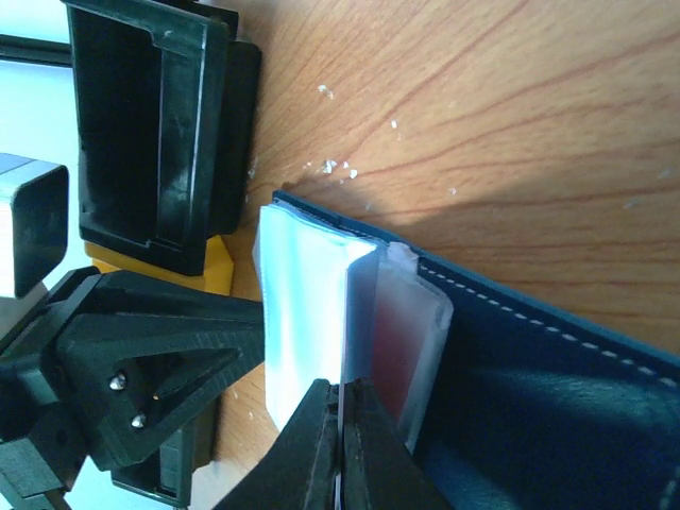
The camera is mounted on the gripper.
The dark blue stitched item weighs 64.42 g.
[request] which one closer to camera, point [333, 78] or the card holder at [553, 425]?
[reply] The card holder at [553, 425]
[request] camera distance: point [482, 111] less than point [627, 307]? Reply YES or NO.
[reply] NO
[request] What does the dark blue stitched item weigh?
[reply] 64.42 g
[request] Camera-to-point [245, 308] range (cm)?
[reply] About 18.9 cm
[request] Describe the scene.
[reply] A dark blue stitched item lies on a wood-grain surface, with white and translucent sheets or sleeves standing up from it. Black mechanical parts reach in from the left and bottom, and a black open container with yellow beneath it sits at the upper left. Small pale crumbs are scattered on the surface.
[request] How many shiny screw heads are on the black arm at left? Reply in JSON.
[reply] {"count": 2}
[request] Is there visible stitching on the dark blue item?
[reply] Yes, there is.
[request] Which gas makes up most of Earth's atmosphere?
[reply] Nitrogen
